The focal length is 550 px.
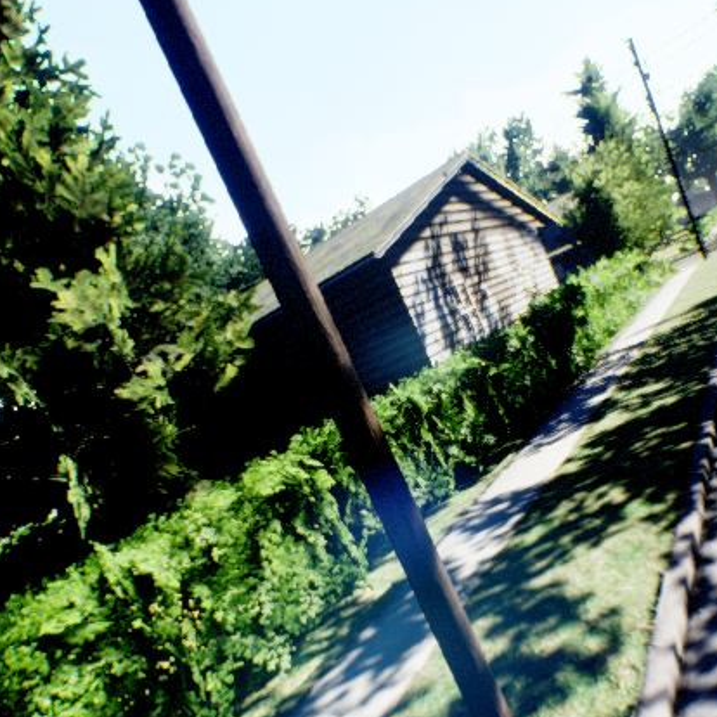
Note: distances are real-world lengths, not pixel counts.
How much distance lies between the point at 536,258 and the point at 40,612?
59.1 ft

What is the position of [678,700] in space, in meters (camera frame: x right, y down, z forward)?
(2.03, 2.16, 3.11)

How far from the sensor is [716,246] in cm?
3595

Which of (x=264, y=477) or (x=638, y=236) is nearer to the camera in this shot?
(x=264, y=477)

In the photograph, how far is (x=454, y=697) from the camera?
3947 mm

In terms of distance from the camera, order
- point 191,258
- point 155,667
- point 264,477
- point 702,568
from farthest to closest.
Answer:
point 191,258
point 264,477
point 155,667
point 702,568

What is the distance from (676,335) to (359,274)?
812cm

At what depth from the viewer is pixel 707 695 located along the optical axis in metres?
3.04

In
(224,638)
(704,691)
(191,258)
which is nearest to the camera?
(704,691)

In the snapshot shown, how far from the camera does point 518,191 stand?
1822 centimetres

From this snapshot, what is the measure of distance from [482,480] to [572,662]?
5.61m

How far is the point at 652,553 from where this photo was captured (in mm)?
4615

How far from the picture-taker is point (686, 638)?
3.58 m

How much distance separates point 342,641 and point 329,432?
278 centimetres

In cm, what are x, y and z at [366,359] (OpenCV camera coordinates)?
(24, 8, 1315)

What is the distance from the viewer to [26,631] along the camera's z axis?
4.20 meters

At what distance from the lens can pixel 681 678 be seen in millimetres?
3264

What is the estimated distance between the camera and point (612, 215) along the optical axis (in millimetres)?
22573

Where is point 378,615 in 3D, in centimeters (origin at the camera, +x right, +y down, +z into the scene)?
(23, 287, 588)

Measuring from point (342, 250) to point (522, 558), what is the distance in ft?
32.7

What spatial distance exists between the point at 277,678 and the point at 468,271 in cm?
1155

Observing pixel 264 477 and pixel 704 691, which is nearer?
pixel 704 691

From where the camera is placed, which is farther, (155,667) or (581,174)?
(581,174)
